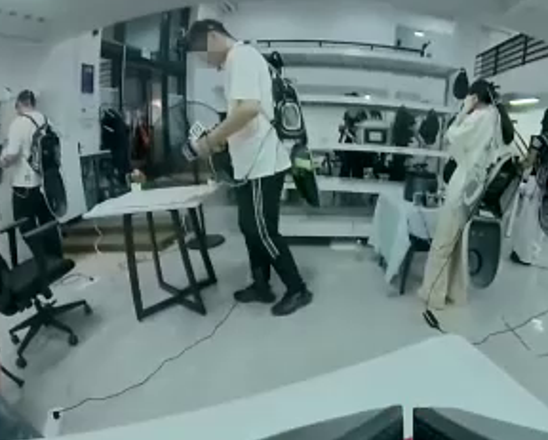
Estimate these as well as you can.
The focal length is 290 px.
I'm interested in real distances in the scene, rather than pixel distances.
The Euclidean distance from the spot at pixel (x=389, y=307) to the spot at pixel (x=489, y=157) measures 3.8 ft.
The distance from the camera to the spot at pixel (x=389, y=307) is 5.8 ft.
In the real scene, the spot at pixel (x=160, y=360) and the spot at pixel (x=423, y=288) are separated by 5.5 ft, point to point.
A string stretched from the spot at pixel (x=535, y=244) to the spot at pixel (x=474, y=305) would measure 4.6 ft.
